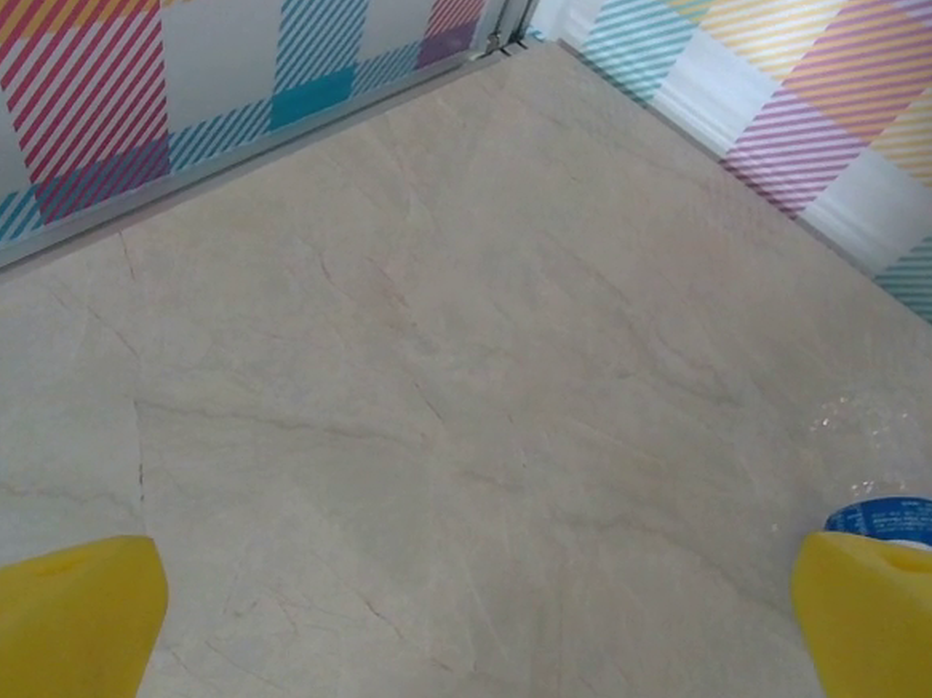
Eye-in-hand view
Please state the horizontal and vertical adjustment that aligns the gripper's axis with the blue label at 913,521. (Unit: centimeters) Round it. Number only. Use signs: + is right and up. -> (22, -15)
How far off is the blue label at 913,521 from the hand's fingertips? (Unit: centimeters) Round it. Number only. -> 32
